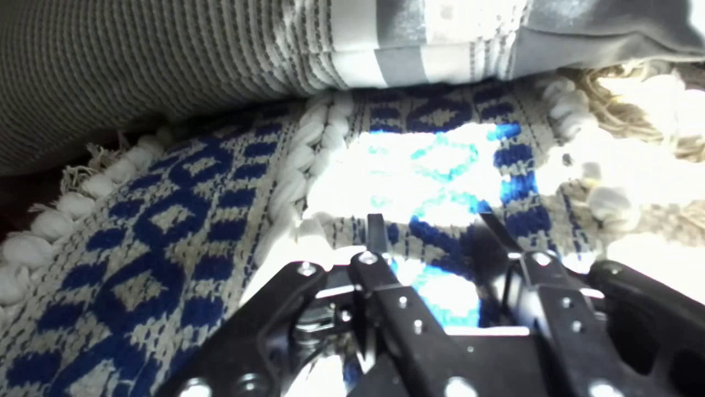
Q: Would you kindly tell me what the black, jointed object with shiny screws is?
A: It appears to be a robotic gripper.
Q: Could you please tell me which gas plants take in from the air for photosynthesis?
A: Carbon dioxide.
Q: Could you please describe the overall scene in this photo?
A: A black mechanical gripper with visible screws reaches in from the bottom toward some soft furnishings. Below a gray and white cushion-like item lies woven fabric with a blue and cream pattern and thick white braided trim. Bright light washes out part of the fabric in the middle and on the right.
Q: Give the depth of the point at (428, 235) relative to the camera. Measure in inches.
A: 6.6
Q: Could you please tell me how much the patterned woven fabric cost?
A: Sorry, the photo can't show that.
